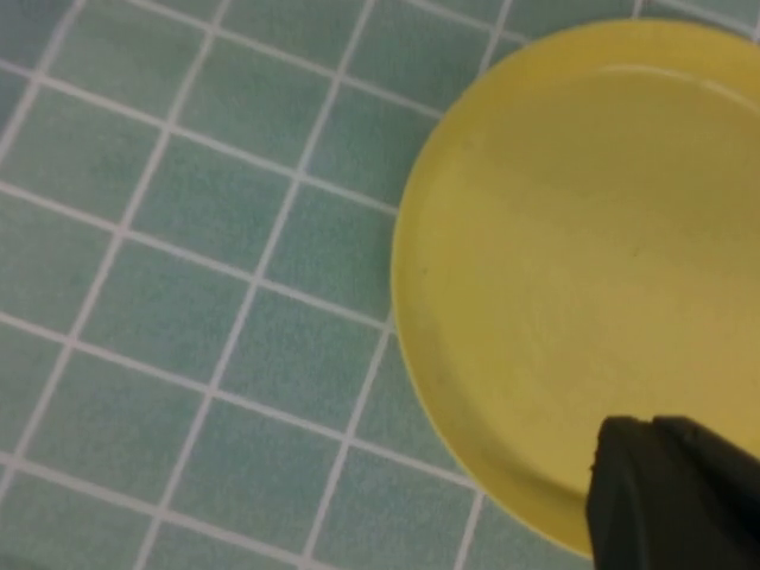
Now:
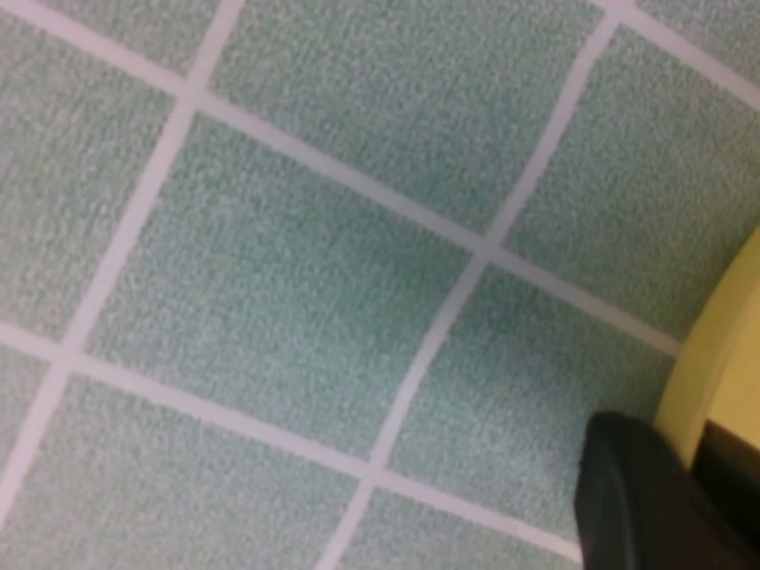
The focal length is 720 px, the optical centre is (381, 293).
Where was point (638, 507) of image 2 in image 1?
on the gripper
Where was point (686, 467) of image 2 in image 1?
on the gripper
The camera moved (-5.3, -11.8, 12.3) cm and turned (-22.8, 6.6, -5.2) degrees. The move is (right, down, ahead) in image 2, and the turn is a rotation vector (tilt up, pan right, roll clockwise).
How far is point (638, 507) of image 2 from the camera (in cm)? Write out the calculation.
In image 1: it moves with the camera, so can't triangulate
Depth ≈ 8.5 cm
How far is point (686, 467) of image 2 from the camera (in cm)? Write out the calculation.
In image 1: it moves with the camera, so can't triangulate
Depth ≈ 9.9 cm
